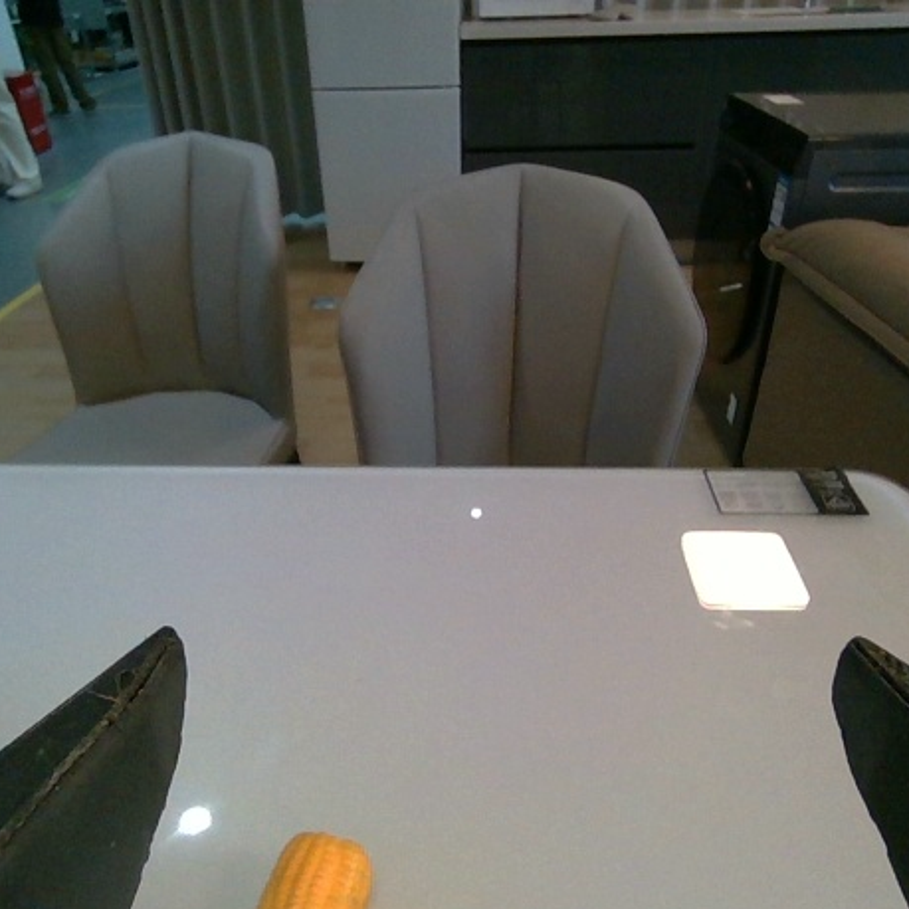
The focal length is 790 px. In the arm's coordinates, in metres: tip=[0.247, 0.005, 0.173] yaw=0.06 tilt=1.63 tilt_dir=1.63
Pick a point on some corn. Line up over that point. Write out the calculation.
Corn: at (313, 900)
Where the gripper would land: below the picture
Offset right in the picture: about -0.078 m
Offset up in the picture: about 0.157 m
Picture right, in the arm's axes = (cos(yaw), sin(yaw)) = (cos(0.06), sin(0.06)) = (0.998, 0.060)
Picture up, in the arm's axes = (-sin(yaw), cos(yaw)) = (-0.060, 0.998)
Move = offset right * picture right + offset up * picture up = -0.078 * (0.998, 0.060) + 0.157 * (-0.060, 0.998) = (-0.087, 0.152) m
Goal = tip + move = (0.247, 0.005) + (-0.087, 0.152) = (0.160, 0.157) m
Length of the move = sqrt((-0.087)^2 + 0.152^2) = 0.175 m
Lined up to begin with (within 0.02 m)? 0.175 >= 0.02, so no
